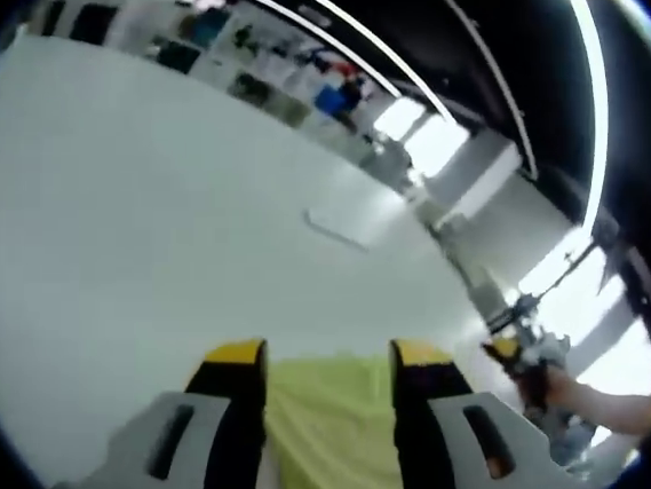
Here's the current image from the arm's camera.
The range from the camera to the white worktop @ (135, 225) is 8.0 in.
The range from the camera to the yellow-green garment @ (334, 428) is 7.4 in.
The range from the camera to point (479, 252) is 164.3 in.
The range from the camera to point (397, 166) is 90.6 in.
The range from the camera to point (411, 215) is 42.7 in.
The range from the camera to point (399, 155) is 91.8 in.
